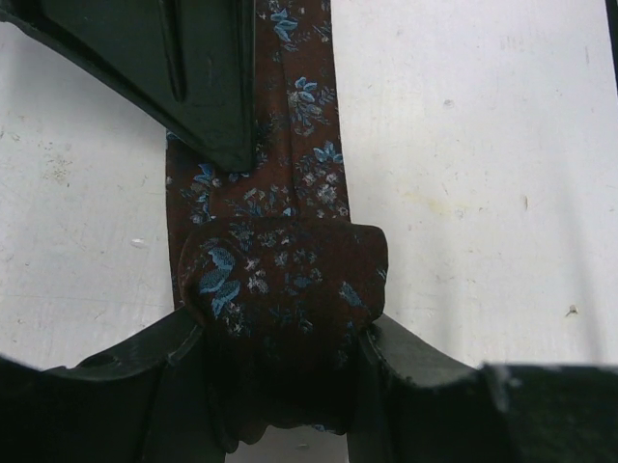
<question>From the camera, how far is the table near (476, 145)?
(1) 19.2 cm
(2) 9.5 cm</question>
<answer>(1) 19.2 cm</answer>
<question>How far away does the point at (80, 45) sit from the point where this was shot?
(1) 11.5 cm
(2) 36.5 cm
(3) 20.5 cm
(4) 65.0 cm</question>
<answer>(1) 11.5 cm</answer>
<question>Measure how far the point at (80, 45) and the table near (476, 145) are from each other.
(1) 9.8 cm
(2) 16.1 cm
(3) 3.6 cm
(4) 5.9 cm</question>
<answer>(2) 16.1 cm</answer>
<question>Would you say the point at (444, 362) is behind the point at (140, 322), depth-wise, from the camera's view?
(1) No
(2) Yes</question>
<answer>(1) No</answer>
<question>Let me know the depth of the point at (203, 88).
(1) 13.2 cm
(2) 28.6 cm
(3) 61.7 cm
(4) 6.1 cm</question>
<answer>(1) 13.2 cm</answer>
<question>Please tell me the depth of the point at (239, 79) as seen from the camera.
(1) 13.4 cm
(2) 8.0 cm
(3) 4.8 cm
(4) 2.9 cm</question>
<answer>(1) 13.4 cm</answer>
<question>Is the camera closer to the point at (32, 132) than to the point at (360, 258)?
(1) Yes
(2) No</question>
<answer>(2) No</answer>
